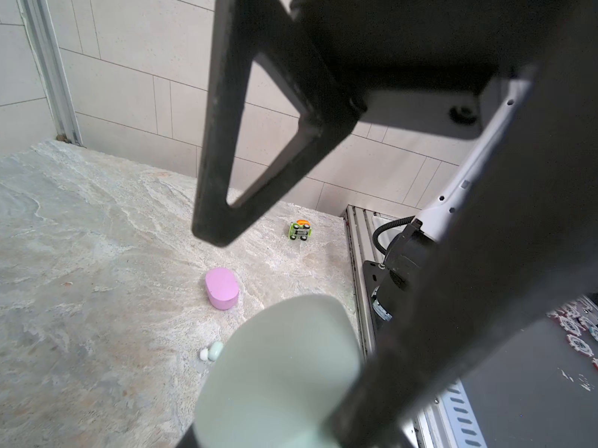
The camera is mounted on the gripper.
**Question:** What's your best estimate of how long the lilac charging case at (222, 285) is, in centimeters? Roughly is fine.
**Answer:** around 6 centimeters

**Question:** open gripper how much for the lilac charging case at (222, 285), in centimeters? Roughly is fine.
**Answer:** around 4 centimeters

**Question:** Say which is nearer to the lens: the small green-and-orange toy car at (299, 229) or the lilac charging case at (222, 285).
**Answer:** the lilac charging case

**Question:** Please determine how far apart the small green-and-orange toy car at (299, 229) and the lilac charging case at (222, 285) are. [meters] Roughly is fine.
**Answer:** around 0.20 meters

